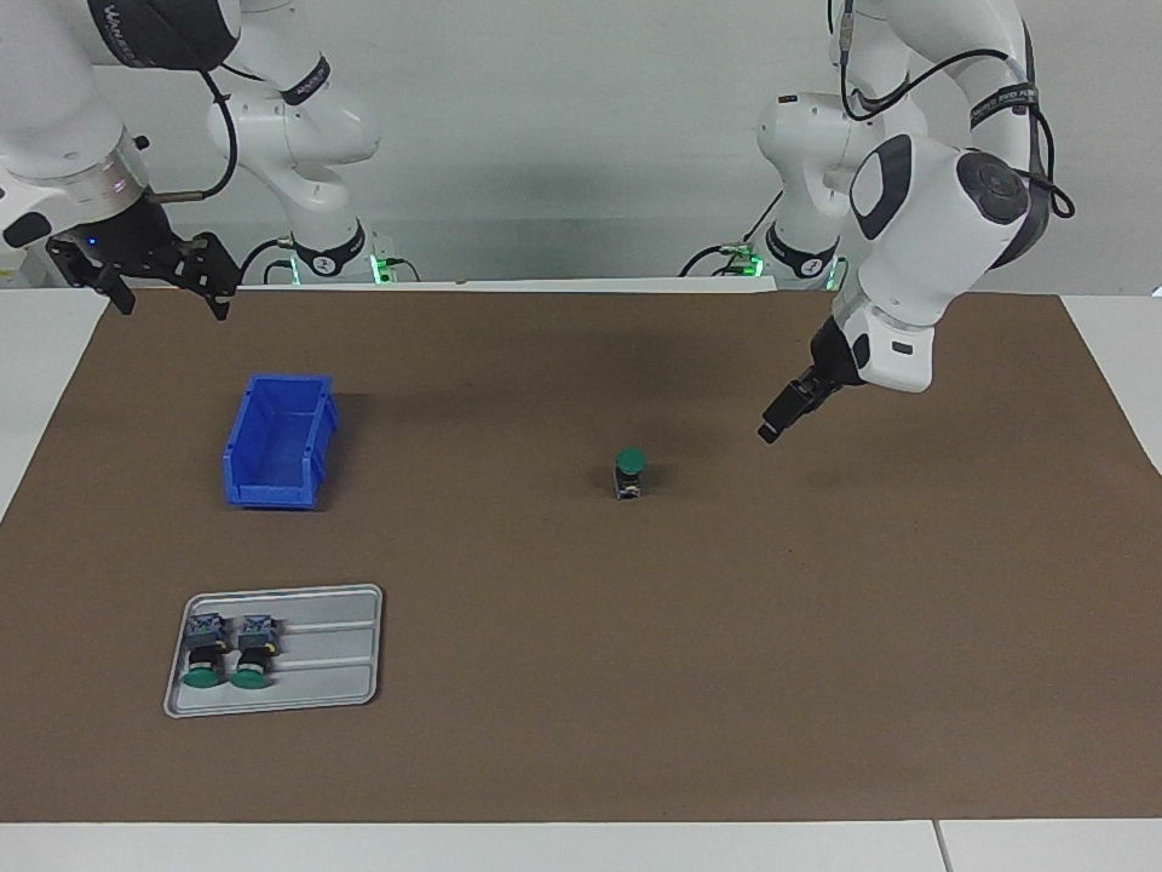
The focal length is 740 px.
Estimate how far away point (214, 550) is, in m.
0.957
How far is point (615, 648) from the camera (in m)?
0.895
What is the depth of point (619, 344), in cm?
117.6
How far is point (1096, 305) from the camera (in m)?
1.254
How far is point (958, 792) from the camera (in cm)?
80.3
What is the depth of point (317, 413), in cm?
101.4
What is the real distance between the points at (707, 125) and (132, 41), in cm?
139.4
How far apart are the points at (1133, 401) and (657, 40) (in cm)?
109.0
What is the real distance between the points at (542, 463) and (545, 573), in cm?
16.7
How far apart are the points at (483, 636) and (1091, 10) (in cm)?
172.3
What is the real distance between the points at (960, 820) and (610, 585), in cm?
44.9
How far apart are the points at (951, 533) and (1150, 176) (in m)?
1.490
